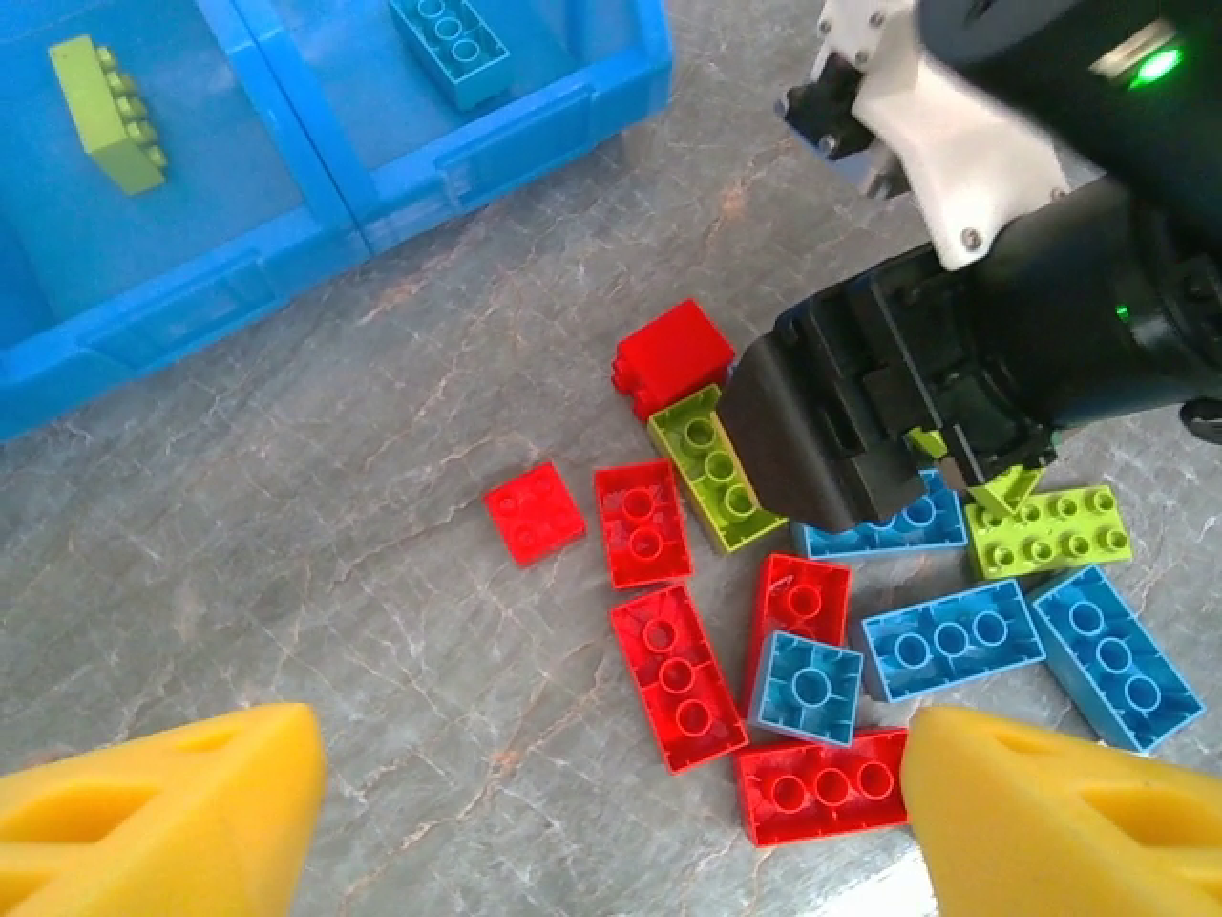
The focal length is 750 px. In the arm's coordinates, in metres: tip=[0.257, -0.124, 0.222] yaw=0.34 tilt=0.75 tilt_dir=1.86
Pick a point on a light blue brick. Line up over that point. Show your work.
Light blue brick: pixel (1104, 660)
Where the gripper would land: (594, 708)
Gap right in the picture ≈ 0.199 m
Gap up in the picture ≈ 0.016 m
Picture right, in the arm's axes = (cos(yaw), sin(yaw)) = (cos(0.34), sin(0.34)) = (0.943, 0.333)
Picture up, in the arm's axes = (-sin(yaw), cos(yaw)) = (-0.333, 0.943)
Move = gap right × picture right + gap up × picture up = 0.199 × (0.943, 0.333) + 0.016 × (-0.333, 0.943) = (0.182, 0.081) m
Goal = tip + move = (0.257, -0.124) + (0.182, 0.081) = (0.439, -0.043) m
Distance to move = √(0.182² + 0.081²) = 0.199 m
Lined up before the move (within 0.02 m)? 0.199 ≥ 0.02, so no
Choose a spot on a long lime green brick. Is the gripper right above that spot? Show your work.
Long lime green brick: pixel (117, 134)
Where the gripper would land: (594, 708)
Gap right in the picture ≈ -0.212 m
Gap up in the picture ≈ 0.247 m
Picture right, in the arm's axes = (cos(yaw), sin(yaw)) = (cos(0.34), sin(0.34)) = (0.943, 0.333)
Picture up, in the arm's axes = (-sin(yaw), cos(yaw)) = (-0.333, 0.943)
Move = gap right × picture right + gap up × picture up = -0.212 × (0.943, 0.333) + 0.247 × (-0.333, 0.943) = (-0.282, 0.162) m
Goal = tip + move = (0.257, -0.124) + (-0.282, 0.162) = (-0.025, 0.038) m
Distance to move = √((-0.282)² + 0.162²) = 0.325 m
Lined up (within 0.02 m)? 0.325 ≥ 0.02, so no
